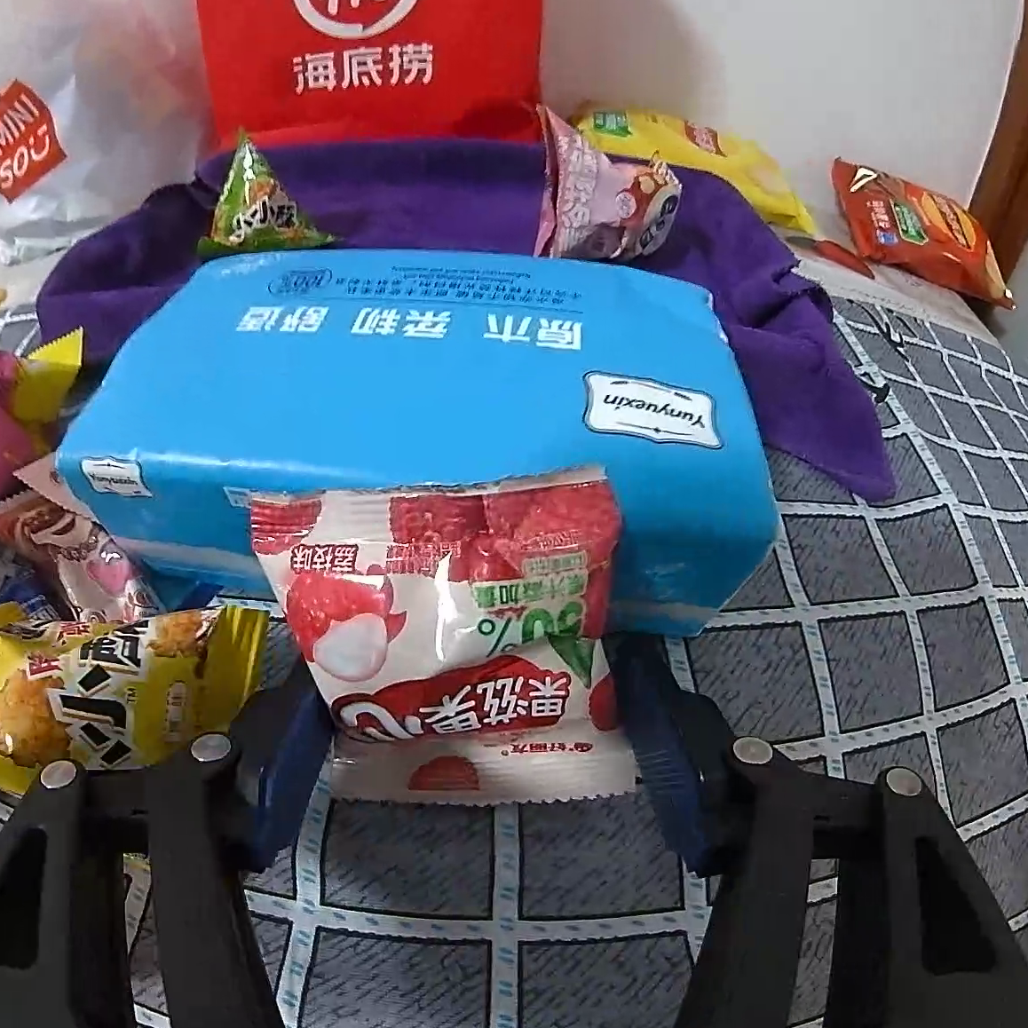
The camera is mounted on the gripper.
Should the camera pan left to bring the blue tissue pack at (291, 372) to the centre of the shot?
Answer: yes
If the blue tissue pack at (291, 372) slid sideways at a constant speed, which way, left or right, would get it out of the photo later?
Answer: right
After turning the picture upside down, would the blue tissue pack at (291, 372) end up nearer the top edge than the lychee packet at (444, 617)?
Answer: no
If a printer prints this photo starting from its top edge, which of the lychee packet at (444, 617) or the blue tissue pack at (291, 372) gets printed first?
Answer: the blue tissue pack
